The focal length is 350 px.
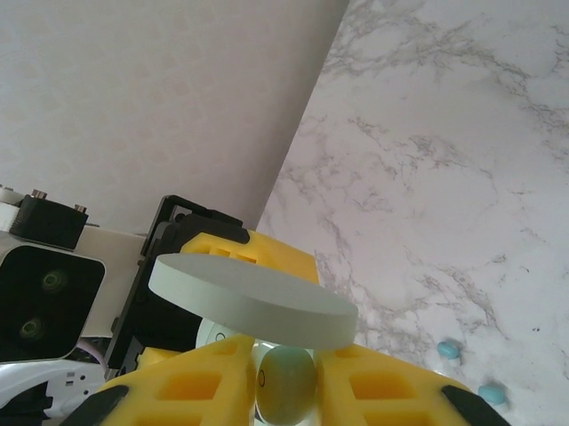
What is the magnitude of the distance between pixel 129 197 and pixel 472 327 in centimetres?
59.5

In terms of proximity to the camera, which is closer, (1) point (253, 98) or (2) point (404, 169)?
(2) point (404, 169)

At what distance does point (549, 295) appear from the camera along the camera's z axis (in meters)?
0.316

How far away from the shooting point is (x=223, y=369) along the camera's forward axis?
0.228ft

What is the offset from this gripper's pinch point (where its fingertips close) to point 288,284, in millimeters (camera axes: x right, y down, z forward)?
(0, -15, 7)

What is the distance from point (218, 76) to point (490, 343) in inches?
23.84

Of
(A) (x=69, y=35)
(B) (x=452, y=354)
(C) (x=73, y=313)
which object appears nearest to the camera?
(C) (x=73, y=313)

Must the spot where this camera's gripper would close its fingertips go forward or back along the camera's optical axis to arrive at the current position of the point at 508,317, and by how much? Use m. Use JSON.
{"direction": "forward", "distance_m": 0.245}

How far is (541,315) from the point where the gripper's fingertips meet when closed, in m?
0.331

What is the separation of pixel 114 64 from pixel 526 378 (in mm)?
689

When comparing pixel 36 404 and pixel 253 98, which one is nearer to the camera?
pixel 36 404

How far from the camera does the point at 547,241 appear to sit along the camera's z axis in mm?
327

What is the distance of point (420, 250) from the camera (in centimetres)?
43.3

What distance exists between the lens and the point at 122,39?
0.560 meters

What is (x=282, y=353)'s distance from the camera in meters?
0.089

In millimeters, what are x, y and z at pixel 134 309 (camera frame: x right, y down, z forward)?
(-69, 44, 157)

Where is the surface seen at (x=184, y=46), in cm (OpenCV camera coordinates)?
(-18.0, -29.6, 61.2)

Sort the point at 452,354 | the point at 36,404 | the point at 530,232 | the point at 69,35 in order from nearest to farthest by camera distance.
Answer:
the point at 530,232, the point at 452,354, the point at 36,404, the point at 69,35

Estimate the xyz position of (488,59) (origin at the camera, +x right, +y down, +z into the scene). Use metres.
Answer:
(0.243, -0.184, 0.413)

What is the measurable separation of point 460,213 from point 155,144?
20.66 inches

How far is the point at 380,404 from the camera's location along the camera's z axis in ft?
0.189

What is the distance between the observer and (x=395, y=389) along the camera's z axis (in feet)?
0.227

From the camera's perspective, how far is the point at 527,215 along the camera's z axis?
1.131 ft

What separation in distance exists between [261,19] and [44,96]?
1.320 feet

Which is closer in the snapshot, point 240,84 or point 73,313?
point 73,313

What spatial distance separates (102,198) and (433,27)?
0.613 meters

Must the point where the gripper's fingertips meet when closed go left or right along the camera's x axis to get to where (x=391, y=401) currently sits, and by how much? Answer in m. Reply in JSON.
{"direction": "right", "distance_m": 0.017}
